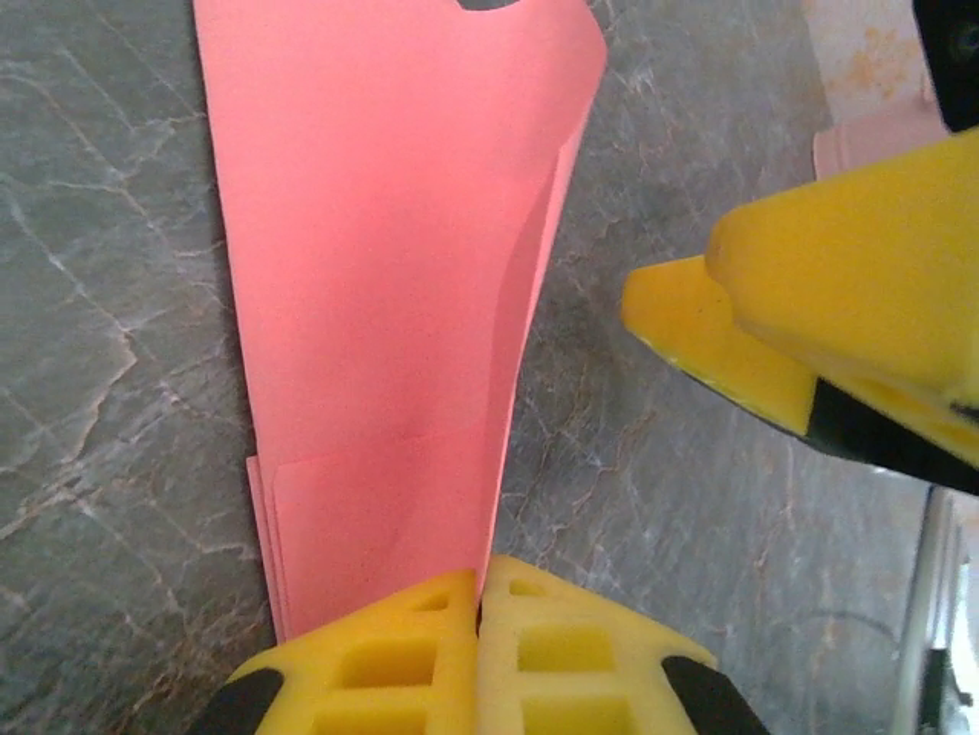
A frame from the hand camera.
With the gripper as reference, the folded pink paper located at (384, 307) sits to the left.
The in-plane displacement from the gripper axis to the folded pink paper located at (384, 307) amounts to 2.1cm to the left and 3.1cm up.
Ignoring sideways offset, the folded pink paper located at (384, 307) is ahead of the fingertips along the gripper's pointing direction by 4.5cm.
